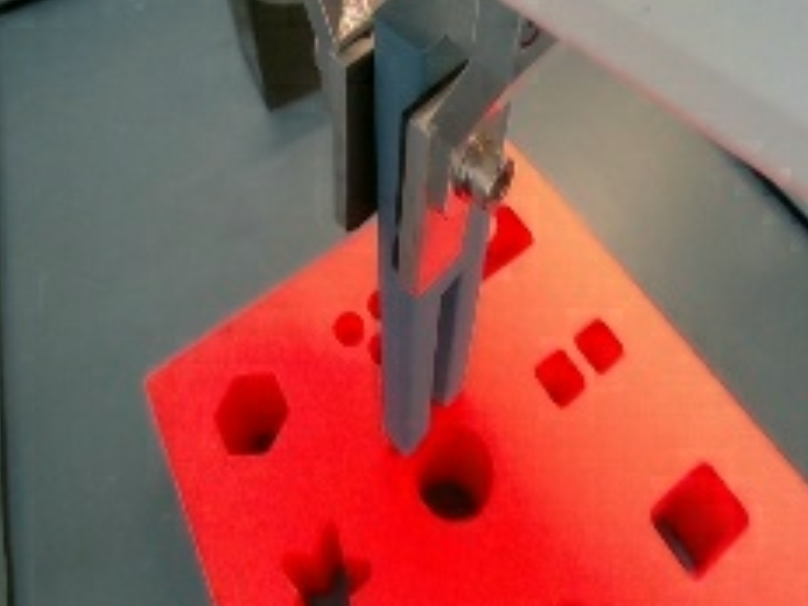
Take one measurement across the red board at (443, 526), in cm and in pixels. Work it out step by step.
Real span: about 23.9 cm
Edges: (214, 605), (750, 422)
Span in the image = sqrt((750 - 214)^2 + (605 - 422)^2) = 566 px
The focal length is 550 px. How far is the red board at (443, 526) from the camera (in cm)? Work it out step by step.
Depth = focal length * real span / span in the image = 550 * 23.9 / 566 = 23.2 cm
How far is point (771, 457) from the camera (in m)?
0.233
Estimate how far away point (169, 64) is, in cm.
46.3
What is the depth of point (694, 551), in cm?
25.7
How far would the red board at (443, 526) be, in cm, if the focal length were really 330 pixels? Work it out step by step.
Depth = focal length * real span / span in the image = 330 * 23.9 / 566 = 13.9 cm
